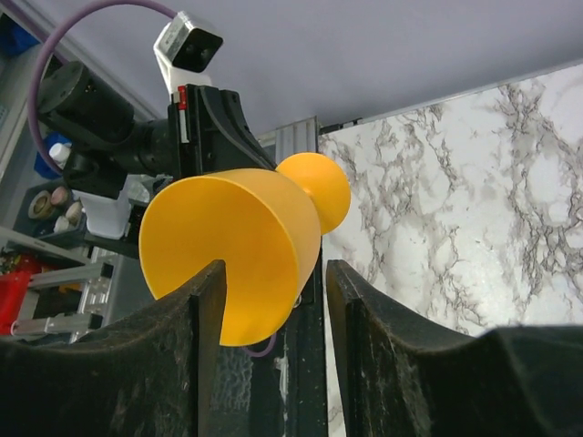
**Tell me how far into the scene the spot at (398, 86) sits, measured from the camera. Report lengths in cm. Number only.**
66.3

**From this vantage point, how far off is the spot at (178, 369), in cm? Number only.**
8.2

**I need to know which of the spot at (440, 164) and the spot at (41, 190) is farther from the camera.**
spot at (41, 190)

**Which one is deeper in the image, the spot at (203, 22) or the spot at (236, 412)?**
spot at (236, 412)

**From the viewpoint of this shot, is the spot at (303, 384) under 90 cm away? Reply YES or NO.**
YES

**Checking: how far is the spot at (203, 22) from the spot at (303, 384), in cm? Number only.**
49.1

